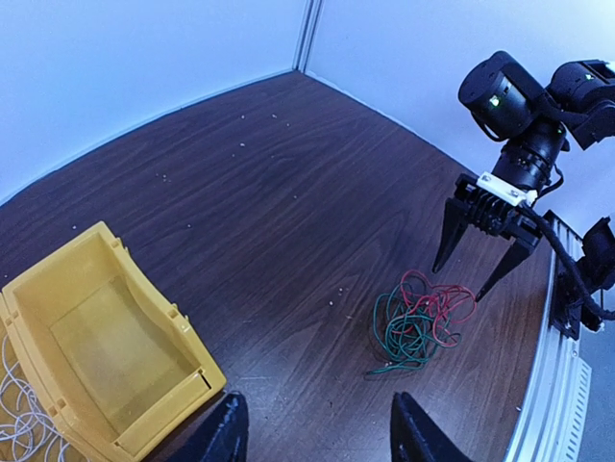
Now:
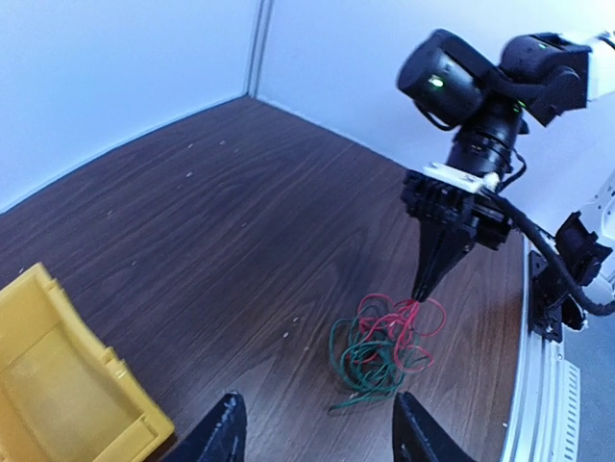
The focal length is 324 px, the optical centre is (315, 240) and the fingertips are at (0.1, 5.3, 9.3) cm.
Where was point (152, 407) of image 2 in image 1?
[209, 361]
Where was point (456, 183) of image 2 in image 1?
[503, 196]
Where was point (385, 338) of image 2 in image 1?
[421, 314]
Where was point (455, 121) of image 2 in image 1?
[506, 135]
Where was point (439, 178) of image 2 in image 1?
[490, 190]
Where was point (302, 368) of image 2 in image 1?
[344, 335]
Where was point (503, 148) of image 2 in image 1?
[544, 164]
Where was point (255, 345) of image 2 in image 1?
[302, 310]
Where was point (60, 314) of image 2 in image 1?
[124, 269]
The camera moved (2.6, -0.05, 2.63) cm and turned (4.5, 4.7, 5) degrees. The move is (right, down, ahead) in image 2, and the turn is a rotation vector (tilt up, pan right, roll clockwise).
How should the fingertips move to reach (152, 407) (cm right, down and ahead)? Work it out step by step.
In image 1: (209, 361)
Lens distortion: too large to triangulate
Depth ~ 19.3 cm
Right of the camera ~ -11.8 cm
Down from the camera ~ 12.1 cm
Offset = (right, down, depth) - fingertips = (-11.8, 12.1, 19.3) - (0.1, 5.3, 9.3) = (-11.9, 6.8, 10.0) cm
Between the fingers? no
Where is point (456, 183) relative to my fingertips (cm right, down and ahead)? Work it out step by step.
In image 1: (503, 196)
Lens distortion: too large to triangulate
Depth ~ 18.4 cm
Right of the camera ~ 8.7 cm
Down from the camera ~ -3.5 cm
Offset = (right, down, depth) - fingertips = (8.7, -3.5, 18.4) - (0.1, 5.3, 9.3) = (8.6, -8.8, 9.1) cm
Between the fingers? no
